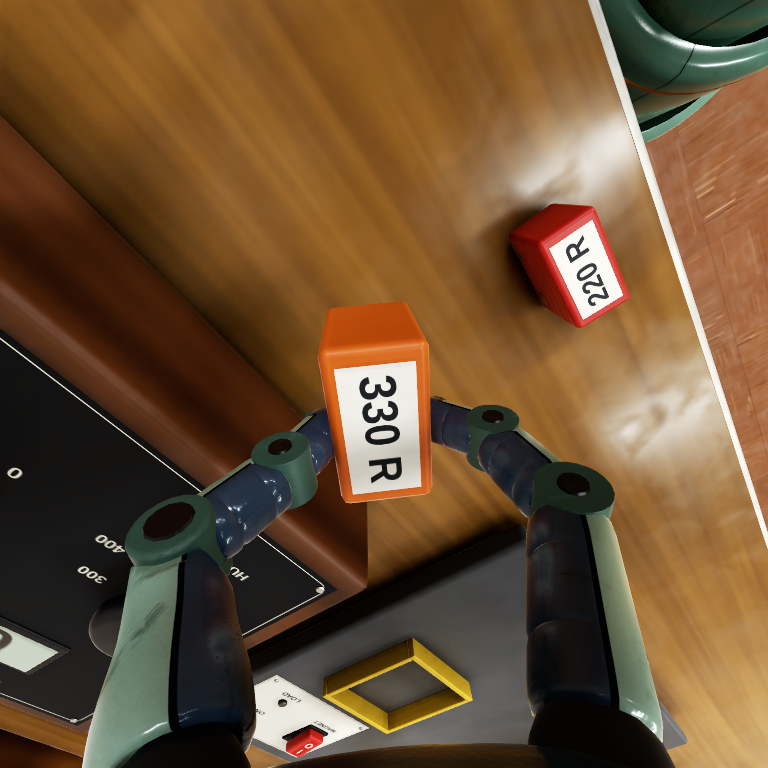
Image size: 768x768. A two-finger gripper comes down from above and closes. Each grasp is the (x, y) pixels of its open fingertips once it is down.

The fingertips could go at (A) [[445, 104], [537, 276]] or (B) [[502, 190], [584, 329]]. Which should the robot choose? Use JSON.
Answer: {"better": "B", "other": "finger_hits_object"}

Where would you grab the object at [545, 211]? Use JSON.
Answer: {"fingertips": [[507, 292], [605, 227]]}

